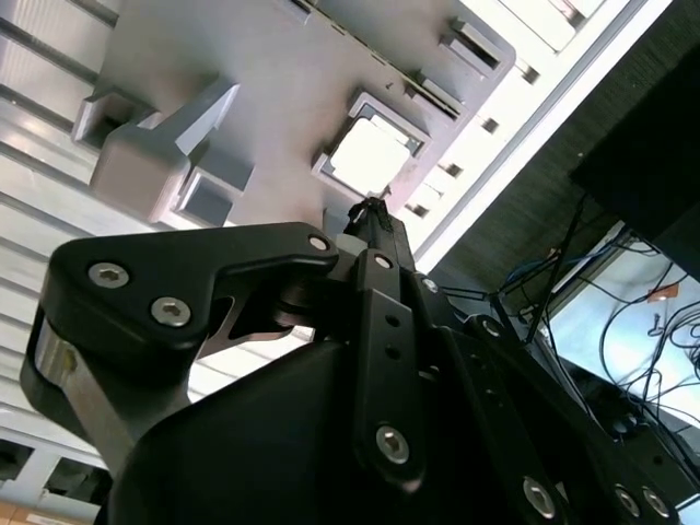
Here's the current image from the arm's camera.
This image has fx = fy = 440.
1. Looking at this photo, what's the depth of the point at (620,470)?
8.8 cm.
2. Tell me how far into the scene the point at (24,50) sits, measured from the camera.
26.7 cm.
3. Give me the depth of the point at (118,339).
7.0 cm.
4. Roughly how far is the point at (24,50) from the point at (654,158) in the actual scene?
117.9 cm.
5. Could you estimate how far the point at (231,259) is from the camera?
9.4 cm.
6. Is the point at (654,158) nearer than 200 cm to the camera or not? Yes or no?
Yes.
